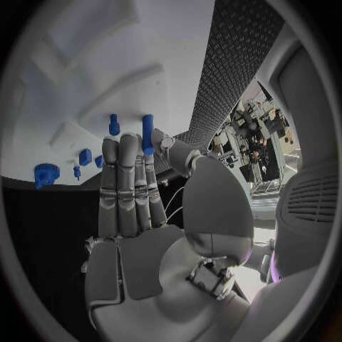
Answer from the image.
As for the blue peg @ (147, 133) and the spot at (233, 95), the farther away is the spot at (233, 95).
The distance of the blue peg @ (147, 133) from the spot at (233, 95) is about 19 centimeters.
The depth of the spot at (202, 67) is 9 centimeters.
From the viewpoint of this photo, the spot at (177, 119) is 18 centimeters away.
Between the spot at (129, 81) and the spot at (219, 75), the one that lies farther from the camera is the spot at (219, 75).
The z-distance from the camera to the spot at (109, 97) is 8 centimeters.
The depth of the spot at (136, 77) is 8 centimeters.
